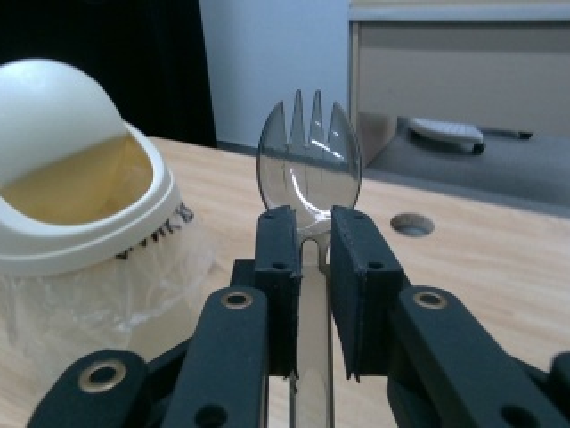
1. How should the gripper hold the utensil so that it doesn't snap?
Grip it by the handle with gentle, even pressure, since thin plastic can crack.
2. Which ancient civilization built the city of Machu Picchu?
The Inca civilization built Machu Picchu.
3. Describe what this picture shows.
A black gripper holds a clear plastic spork over a light wooden table, with a white swing-lid bin lined with a plastic bag on the left.
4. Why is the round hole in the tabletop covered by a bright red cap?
It isn't covered by a red cap; the hole in the tabletop is open.
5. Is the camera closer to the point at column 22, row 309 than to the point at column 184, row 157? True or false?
True
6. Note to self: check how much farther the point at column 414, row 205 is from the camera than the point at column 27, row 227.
~10.5 inches
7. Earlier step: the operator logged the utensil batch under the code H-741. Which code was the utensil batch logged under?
H-741
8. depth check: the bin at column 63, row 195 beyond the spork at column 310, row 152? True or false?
True
